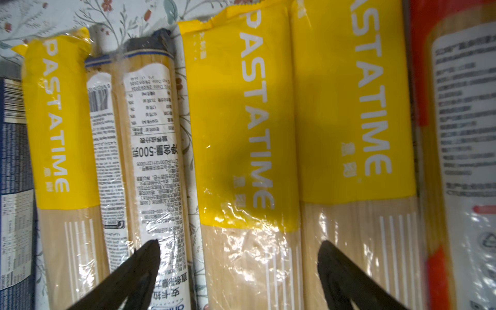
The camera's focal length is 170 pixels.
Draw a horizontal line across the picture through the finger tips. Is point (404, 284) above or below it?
below
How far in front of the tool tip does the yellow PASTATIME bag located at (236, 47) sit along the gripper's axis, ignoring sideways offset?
about 0.082 metres
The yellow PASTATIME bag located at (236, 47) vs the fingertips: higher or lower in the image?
higher
